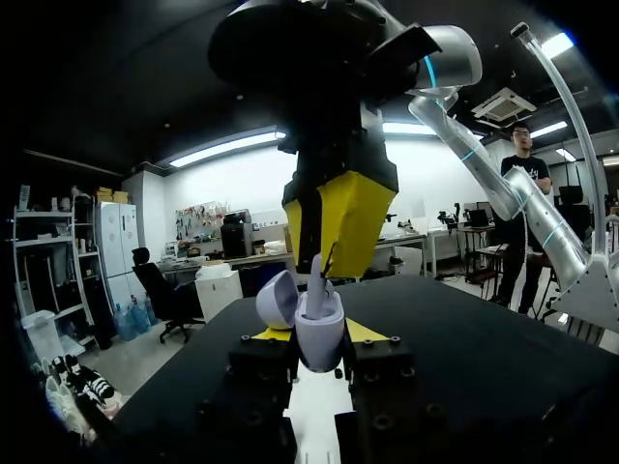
**Question:** What is the distance between pixel (207,152) and the lavender earbud case at (319,333), measured point to point?
**Answer:** About 3.43 m

**Question:** what is distance between pixel (211,343) and pixel (263,208)
**Answer:** About 2.89 m

**Question:** Please report the distance between the lens and the lavender earbud case at (319,333).
**Answer:** About 0.08 m

**Question:** how far is pixel (240,204) from pixel (307,373) in real life
**Answer:** About 3.20 m

**Question:** depth of pixel (229,273)
**Answer:** About 2.10 m

